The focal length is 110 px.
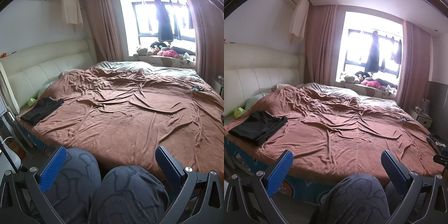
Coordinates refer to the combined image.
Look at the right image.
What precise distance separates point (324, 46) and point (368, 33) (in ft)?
4.023

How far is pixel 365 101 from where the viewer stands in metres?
1.498

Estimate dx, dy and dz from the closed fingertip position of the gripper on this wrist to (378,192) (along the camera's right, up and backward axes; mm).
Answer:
(107, -154, -63)

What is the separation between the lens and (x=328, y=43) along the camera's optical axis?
160.8 centimetres

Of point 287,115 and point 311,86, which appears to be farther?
point 311,86

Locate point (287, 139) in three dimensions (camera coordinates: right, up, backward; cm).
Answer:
(-24.0, -13.3, -47.0)

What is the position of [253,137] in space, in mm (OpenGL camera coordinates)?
(-370, -107, -359)

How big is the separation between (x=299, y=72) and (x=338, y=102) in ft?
3.453

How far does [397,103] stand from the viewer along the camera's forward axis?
1774mm

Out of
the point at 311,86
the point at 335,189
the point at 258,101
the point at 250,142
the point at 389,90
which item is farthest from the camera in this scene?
the point at 389,90

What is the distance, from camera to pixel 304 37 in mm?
1564

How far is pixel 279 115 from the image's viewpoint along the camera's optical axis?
2.328 ft

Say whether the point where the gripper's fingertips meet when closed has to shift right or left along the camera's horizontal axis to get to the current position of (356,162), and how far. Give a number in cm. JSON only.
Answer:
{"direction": "right", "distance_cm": 8.3}

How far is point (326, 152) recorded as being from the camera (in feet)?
1.407

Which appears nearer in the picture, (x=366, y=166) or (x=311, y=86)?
(x=366, y=166)

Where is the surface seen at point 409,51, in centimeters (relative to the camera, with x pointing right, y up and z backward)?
(138.5, 116.9, -139.8)

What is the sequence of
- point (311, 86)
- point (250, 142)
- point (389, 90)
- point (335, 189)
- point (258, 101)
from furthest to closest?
point (389, 90) → point (311, 86) → point (258, 101) → point (250, 142) → point (335, 189)

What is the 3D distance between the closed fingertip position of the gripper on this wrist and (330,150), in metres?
0.335

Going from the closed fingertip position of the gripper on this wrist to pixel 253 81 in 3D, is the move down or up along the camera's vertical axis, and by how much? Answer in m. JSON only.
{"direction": "up", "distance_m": 0.354}

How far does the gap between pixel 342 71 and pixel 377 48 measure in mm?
993

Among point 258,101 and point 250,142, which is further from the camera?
point 258,101

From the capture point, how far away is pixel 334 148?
1.509 feet

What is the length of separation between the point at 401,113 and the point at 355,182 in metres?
1.190

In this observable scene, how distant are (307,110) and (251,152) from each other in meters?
0.612

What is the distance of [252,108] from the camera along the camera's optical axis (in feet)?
2.124

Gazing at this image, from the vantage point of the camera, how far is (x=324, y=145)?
18.66 inches

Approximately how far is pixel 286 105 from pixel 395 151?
0.853 meters
